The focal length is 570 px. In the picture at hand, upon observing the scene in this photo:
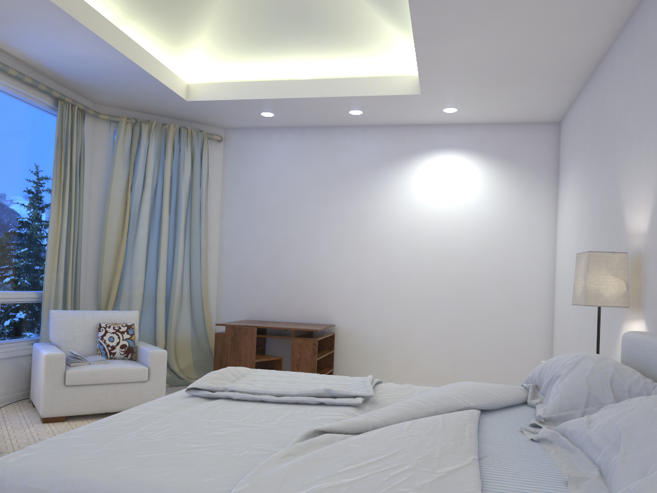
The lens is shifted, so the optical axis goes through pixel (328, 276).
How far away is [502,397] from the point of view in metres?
2.23

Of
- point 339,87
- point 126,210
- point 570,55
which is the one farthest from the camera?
point 126,210

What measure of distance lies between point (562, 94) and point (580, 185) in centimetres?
76

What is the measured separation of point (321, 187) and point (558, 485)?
4.40 m

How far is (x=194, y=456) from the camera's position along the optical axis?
1404 mm

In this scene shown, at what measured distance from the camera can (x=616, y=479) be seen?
1224 millimetres

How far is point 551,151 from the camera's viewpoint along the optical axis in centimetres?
506

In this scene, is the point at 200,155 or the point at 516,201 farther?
the point at 200,155

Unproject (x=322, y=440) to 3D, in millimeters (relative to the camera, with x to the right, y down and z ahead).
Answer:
(-16, 427, 1485)

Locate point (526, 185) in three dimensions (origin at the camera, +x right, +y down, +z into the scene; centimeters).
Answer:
(178, -82, 510)

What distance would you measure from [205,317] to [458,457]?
441cm

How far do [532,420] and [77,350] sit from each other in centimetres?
331

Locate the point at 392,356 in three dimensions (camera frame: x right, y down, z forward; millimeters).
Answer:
(595, 741, 5298)

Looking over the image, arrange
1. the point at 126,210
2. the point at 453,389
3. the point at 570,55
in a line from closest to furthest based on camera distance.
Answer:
the point at 453,389 < the point at 570,55 < the point at 126,210

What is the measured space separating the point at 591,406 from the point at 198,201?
424 centimetres

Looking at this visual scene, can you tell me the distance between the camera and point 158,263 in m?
5.27

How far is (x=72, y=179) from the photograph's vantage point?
4.67m

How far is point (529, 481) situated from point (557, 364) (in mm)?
1064

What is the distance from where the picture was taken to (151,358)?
4.01m

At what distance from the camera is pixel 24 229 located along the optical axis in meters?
4.39

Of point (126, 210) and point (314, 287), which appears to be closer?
point (126, 210)

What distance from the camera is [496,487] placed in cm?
131
